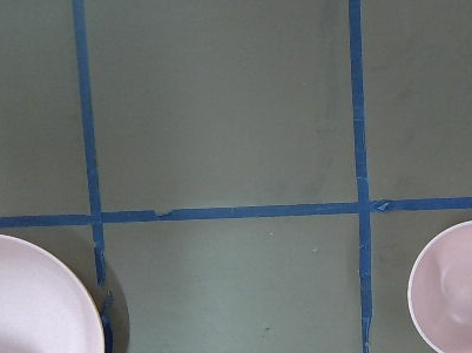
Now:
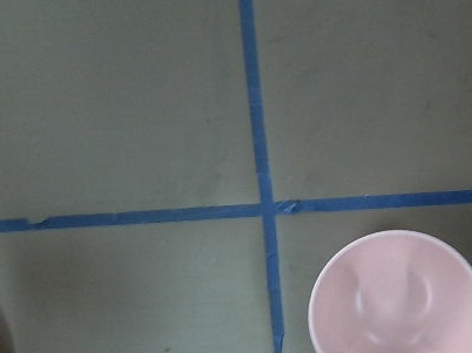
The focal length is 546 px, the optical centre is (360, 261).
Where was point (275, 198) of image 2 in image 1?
[370, 198]
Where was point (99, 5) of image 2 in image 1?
[235, 36]
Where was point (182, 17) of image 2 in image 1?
[303, 47]
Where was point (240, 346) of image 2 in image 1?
[332, 326]
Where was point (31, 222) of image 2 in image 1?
[157, 213]
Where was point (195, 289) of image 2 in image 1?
[297, 275]
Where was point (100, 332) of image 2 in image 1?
[209, 312]
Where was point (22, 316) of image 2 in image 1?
[141, 296]
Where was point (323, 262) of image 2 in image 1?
[409, 253]
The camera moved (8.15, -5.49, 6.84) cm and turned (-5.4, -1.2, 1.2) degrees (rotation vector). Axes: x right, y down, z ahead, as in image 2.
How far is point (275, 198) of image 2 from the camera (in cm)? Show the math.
Same point in image 1: (370, 198)
Lens distortion: small
Without the rotation = (370, 198) rotated by (5.4, 1.2, -1.2) degrees = (380, 145)
Disparity in x = 380 - 275 = 105 px
Pixels from centre = 380 - 360 = 20 px
Depth = (focal length · move right - pixels from centre · move ahead) / disparity = (546 · 8.15 - 20 · 6.84) / 105 = (4449.9 - 136.8) / 105 = 4313.1 / 105 = 41.1 cm
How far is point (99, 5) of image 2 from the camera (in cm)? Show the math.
Same point in image 1: (235, 36)
Lens distortion: small
Without the rotation = (235, 36) rotated by (5.4, 1.2, -1.2) degrees = (236, -23)
Disparity in x = 236 - 99 = 137 px
Pixels from centre = 236 - 360 = -124 px
Depth = (focal length · move right - pixels from centre · move ahead) / disparity = (546 · 8.15 - (-124) · 6.84) / 137 = (4449.9 - (-848.16)) / 137 = 5298.06 / 137 = 38.7 cm
